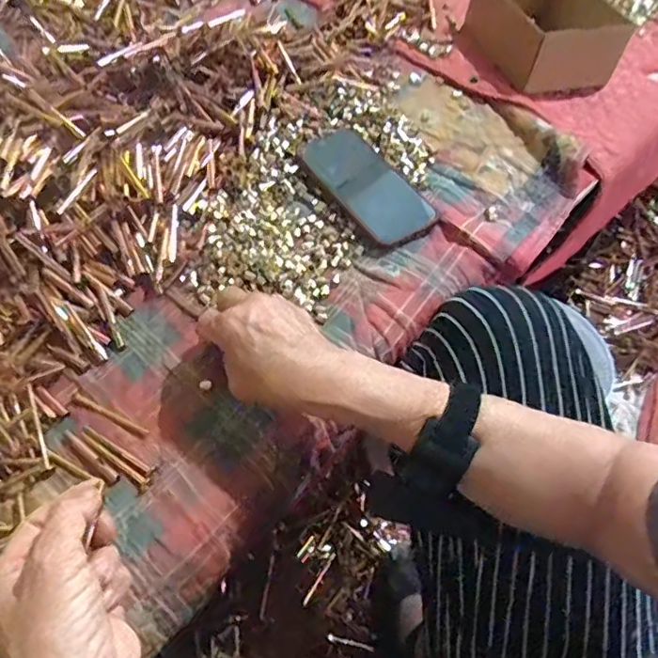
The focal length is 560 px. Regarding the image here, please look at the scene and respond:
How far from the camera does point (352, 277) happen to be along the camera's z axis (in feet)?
1.702

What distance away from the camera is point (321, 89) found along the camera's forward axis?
62.2cm

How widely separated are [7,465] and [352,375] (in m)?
0.256

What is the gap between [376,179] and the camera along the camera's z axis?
570 mm

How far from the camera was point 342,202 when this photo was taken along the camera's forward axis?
55.3cm

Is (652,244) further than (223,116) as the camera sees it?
Yes

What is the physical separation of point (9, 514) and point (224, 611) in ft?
1.025

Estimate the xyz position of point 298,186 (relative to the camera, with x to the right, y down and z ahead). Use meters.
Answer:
(-0.031, -0.146, 0.577)

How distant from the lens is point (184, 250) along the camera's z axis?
510 millimetres

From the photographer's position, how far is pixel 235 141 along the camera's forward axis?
0.568 m

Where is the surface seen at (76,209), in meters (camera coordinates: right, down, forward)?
(-0.230, -0.109, 0.512)

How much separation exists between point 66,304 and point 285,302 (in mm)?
197

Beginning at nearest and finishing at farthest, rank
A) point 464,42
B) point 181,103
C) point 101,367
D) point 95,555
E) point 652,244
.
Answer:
point 95,555 < point 101,367 < point 181,103 < point 464,42 < point 652,244

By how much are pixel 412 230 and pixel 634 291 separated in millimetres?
681

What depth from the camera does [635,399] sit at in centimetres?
99.6

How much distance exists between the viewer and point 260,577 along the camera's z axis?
0.641 metres

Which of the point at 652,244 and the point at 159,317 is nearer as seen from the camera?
the point at 159,317

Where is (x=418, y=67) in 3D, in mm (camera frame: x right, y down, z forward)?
(113, -329, 706)

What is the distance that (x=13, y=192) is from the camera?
0.499 m

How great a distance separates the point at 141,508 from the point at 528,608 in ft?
0.920

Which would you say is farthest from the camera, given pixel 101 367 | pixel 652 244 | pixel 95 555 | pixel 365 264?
pixel 652 244

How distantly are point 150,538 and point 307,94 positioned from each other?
47.6cm

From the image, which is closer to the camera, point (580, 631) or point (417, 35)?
point (580, 631)
